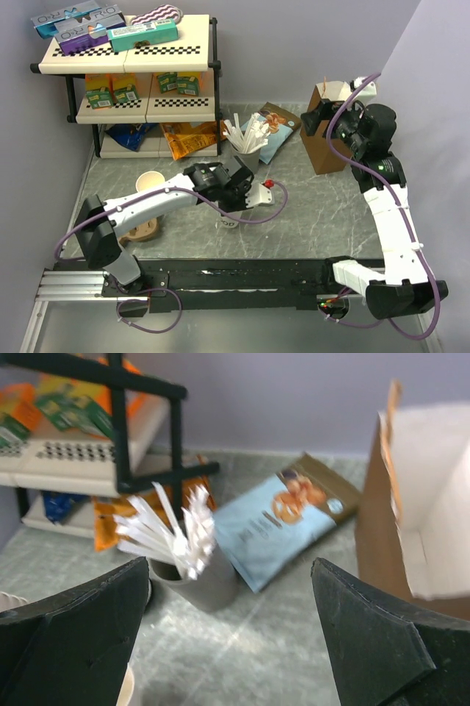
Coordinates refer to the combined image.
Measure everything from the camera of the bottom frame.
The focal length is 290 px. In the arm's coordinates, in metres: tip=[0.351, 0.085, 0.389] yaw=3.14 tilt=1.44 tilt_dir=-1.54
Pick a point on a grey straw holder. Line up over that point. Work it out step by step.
Grey straw holder: at (202, 582)
Where the gripper would land: (295, 662)
Error right in the picture: about -0.113 m
Error up in the picture: about 0.093 m
Picture right, in the arm's axes = (cos(yaw), sin(yaw)) = (cos(3.14), sin(3.14)) = (-1.000, 0.002)
Picture up, in the arm's axes = (-sin(yaw), cos(yaw)) = (-0.002, -1.000)
Move = error right * picture right + error up * picture up = -0.113 * (-1.000, 0.002) + 0.093 * (-0.002, -1.000) = (0.113, -0.093) m
Goal = tip + move = (0.351, 0.085) + (0.113, -0.093) = (0.464, -0.008) m
Distance to move = sqrt(0.113^2 + (-0.093)^2) = 0.146 m
Lined up before moving (within 0.02 m)? 0.146 >= 0.02, so no
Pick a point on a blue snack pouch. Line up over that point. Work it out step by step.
Blue snack pouch: at (272, 526)
Where the gripper would land: (295, 662)
Error right in the picture: about -0.019 m
Error up in the picture: about 0.237 m
Picture right, in the arm's axes = (cos(yaw), sin(yaw)) = (cos(3.14), sin(3.14)) = (-1.000, 0.002)
Picture up, in the arm's axes = (-sin(yaw), cos(yaw)) = (-0.002, -1.000)
Move = error right * picture right + error up * picture up = -0.019 * (-1.000, 0.002) + 0.237 * (-0.002, -1.000) = (0.019, -0.237) m
Goal = tip + move = (0.351, 0.085) + (0.019, -0.237) = (0.370, -0.152) m
Distance to move = sqrt(0.019^2 + (-0.237)^2) = 0.238 m
Lined up before moving (within 0.02 m)? 0.238 >= 0.02, so no
